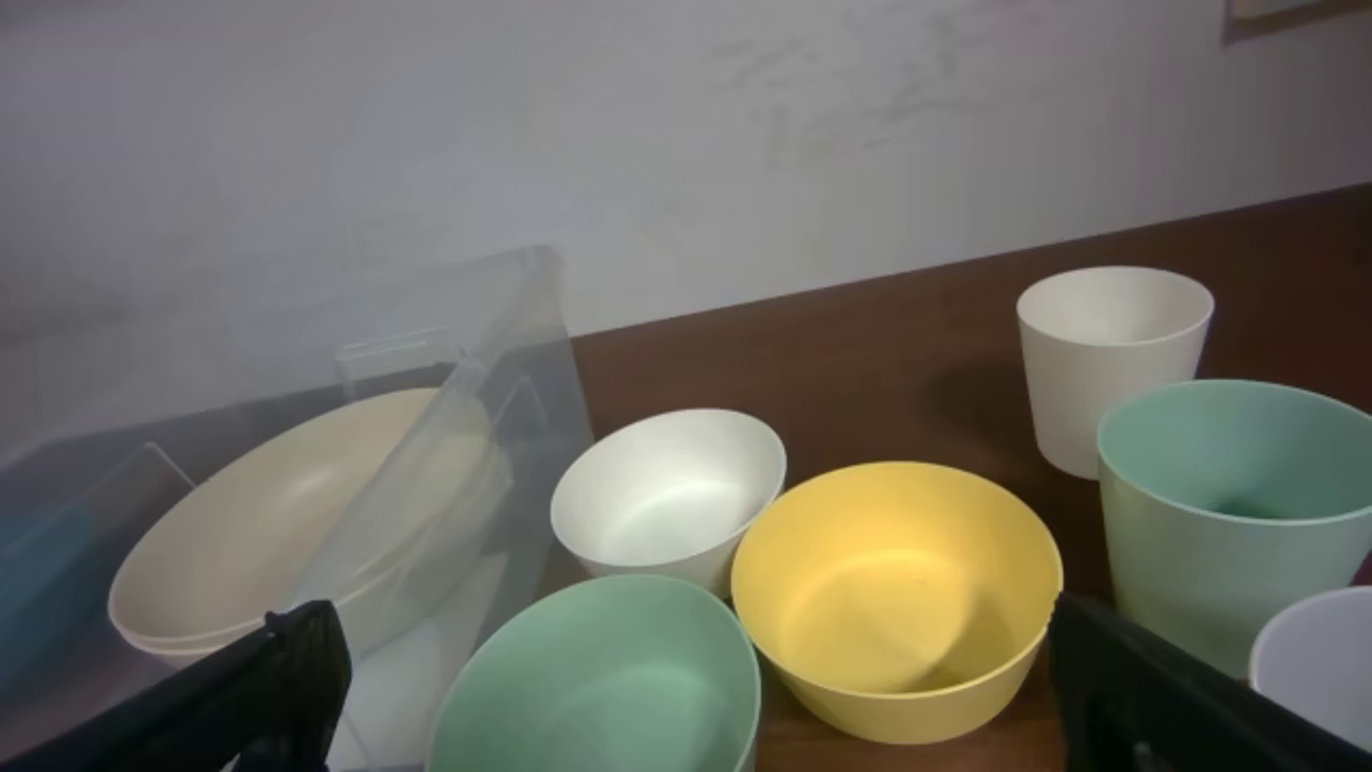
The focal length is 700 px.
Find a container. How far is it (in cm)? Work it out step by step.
Position in the image: (607, 687)
Opposite edges: (461, 673), (757, 673)
Size in the image = 757 - 461 = 296 px
Actual size: about 11.4 cm
Distance from the camera = focal length * actual size / size in the image = 700 * 11.4 / 296 = 27.0 cm
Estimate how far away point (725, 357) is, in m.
0.546
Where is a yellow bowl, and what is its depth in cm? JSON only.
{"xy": [897, 565], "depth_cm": 31.7}
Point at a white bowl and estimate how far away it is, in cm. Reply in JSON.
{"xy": [659, 496], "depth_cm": 40.2}
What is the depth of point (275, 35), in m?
0.546
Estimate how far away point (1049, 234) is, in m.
0.568
